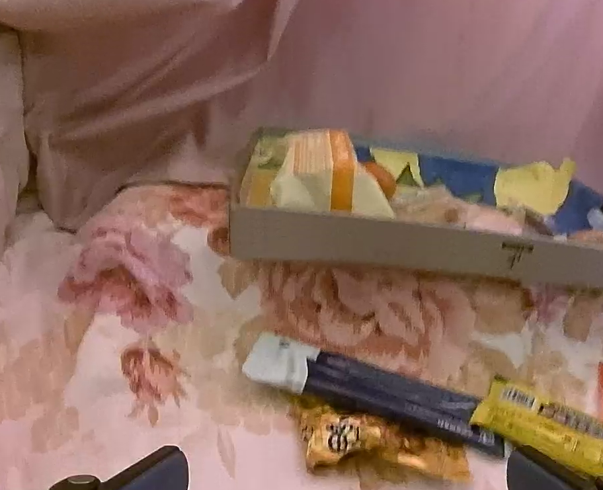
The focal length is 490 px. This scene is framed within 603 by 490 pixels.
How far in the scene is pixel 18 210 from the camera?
1.310 feet

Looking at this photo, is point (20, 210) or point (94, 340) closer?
point (94, 340)

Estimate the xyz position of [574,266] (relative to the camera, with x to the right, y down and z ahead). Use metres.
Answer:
(0.189, 0.009, 0.306)

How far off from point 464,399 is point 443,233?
0.107 meters

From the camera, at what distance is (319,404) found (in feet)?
0.918

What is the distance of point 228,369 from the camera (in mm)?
307

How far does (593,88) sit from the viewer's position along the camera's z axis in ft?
1.880

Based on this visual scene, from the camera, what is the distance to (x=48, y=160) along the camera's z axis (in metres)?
0.400

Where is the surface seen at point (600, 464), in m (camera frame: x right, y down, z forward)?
(0.176, 0.124, 0.231)

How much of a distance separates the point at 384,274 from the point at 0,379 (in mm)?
271

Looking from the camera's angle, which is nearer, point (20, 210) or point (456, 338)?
point (456, 338)

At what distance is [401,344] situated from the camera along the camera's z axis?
1.069 ft

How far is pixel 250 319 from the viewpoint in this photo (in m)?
0.335

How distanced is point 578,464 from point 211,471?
0.703 ft

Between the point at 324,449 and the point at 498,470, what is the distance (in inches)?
4.23

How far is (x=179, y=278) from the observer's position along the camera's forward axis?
1.106 feet

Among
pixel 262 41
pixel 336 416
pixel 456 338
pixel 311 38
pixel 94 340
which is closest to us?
pixel 336 416

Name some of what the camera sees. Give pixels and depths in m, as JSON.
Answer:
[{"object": "floral bedspread", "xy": [32, 379], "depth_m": 0.283}, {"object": "gold wrapper", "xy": [375, 442], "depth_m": 0.252}, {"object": "dark blue stick pack", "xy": [382, 399], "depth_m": 0.279}]
